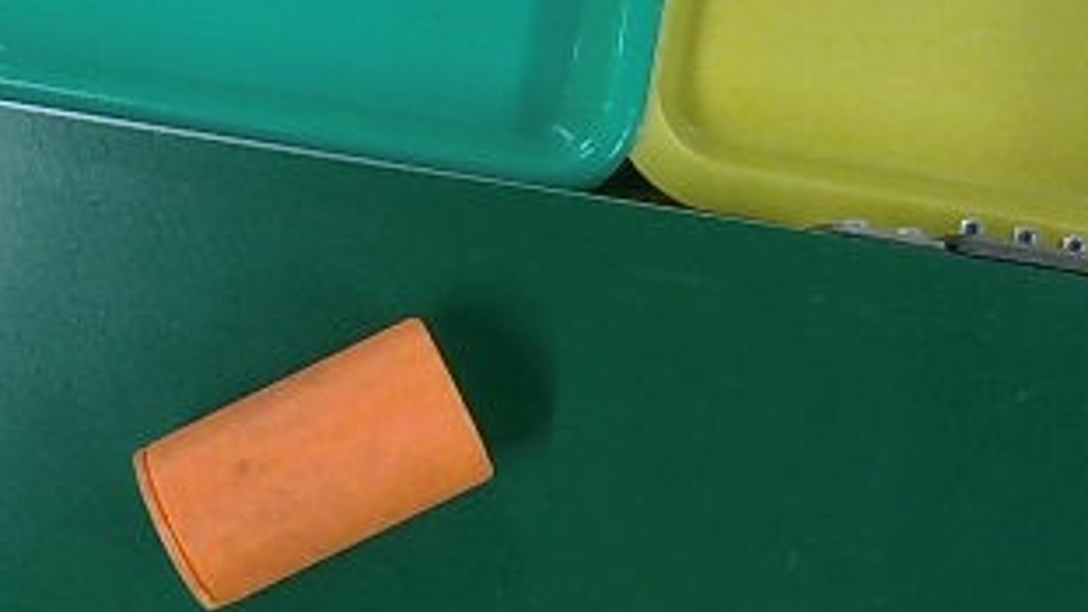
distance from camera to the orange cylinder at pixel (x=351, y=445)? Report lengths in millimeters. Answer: 396 millimeters
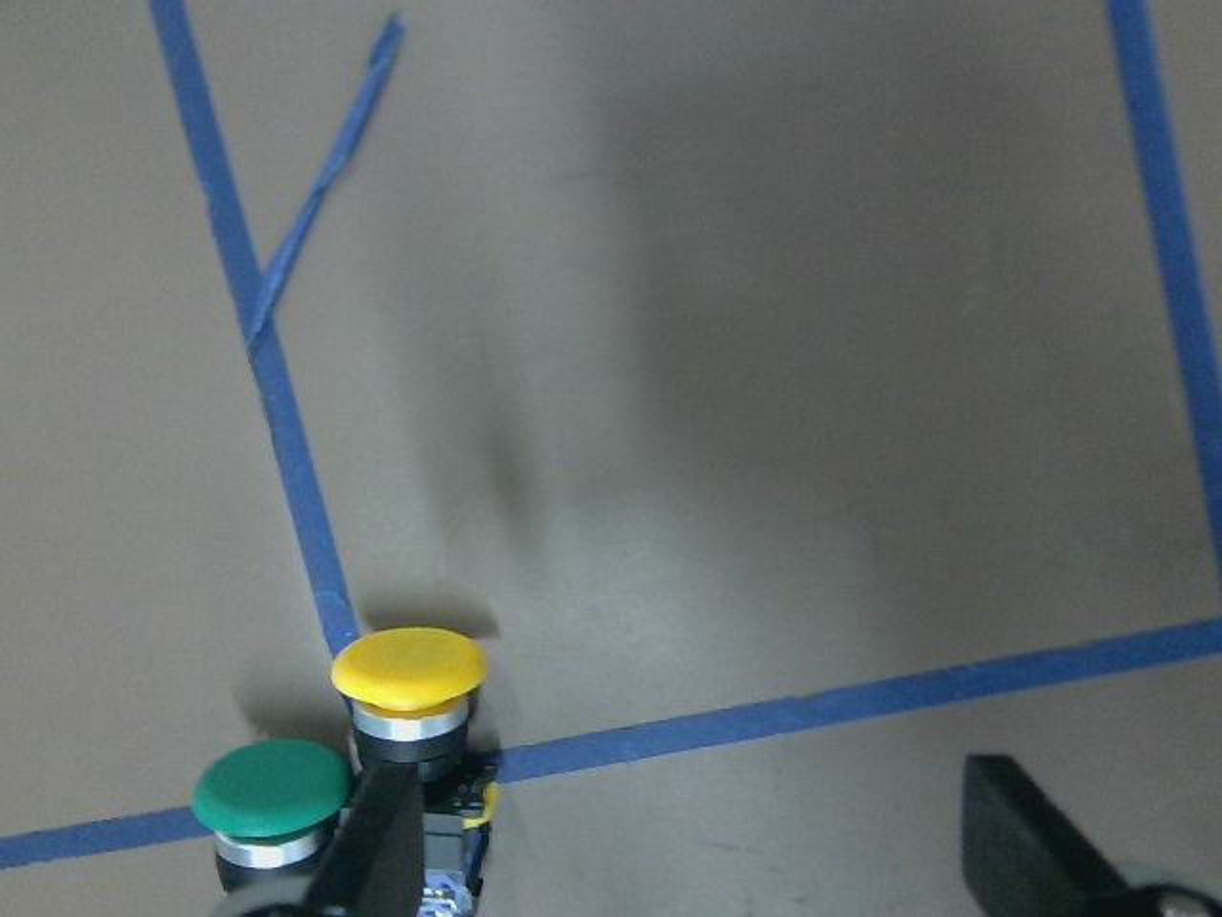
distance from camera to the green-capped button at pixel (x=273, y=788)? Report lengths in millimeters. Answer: 236 millimeters
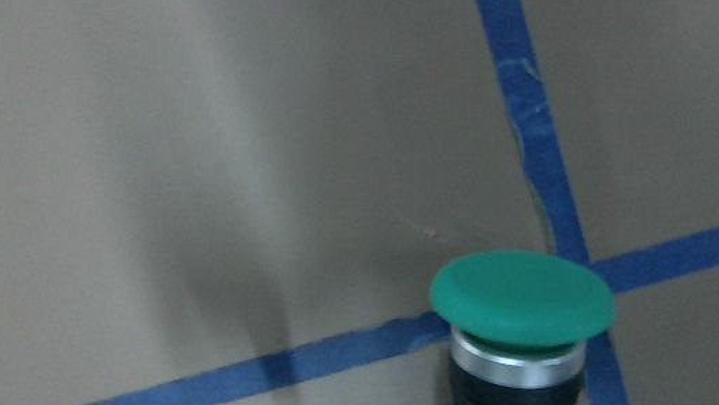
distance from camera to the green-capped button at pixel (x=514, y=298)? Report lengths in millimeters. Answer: 132 millimeters
